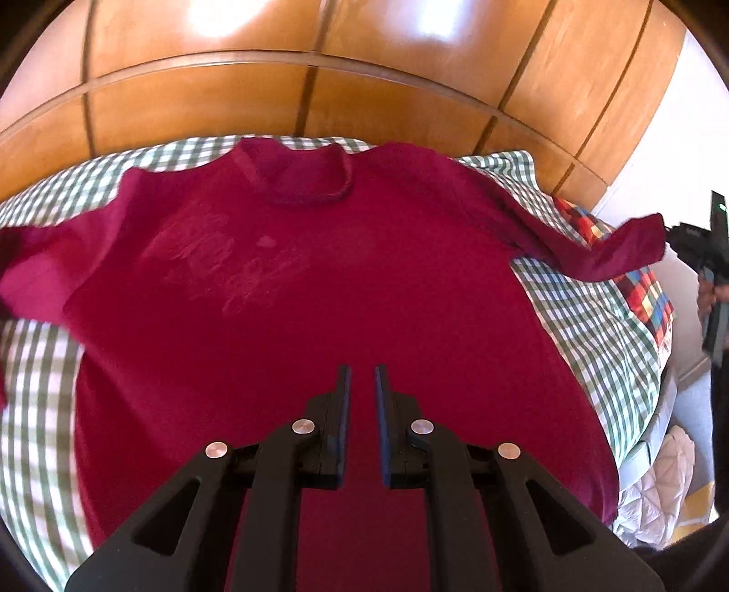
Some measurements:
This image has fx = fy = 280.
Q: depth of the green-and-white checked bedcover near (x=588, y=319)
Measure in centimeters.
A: 32
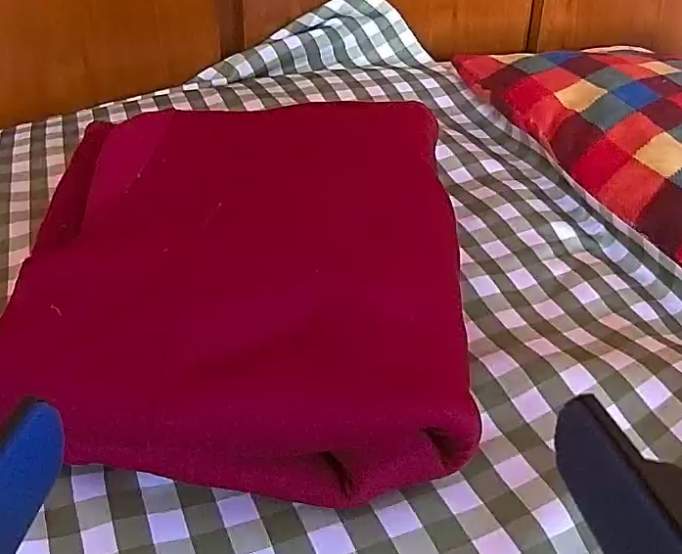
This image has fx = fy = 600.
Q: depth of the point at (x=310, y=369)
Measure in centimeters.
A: 20
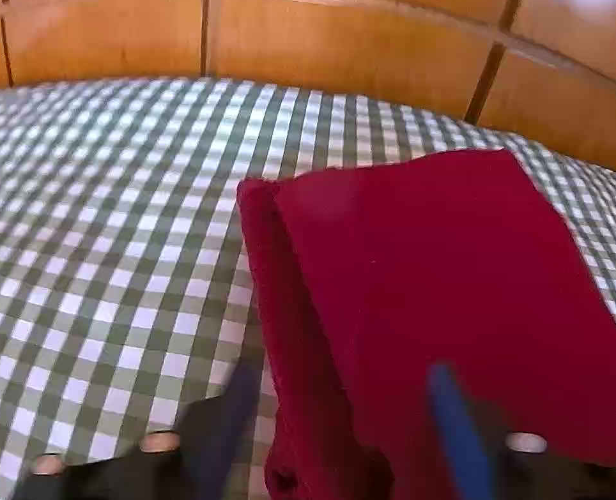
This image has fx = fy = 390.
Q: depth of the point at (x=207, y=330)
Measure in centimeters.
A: 21
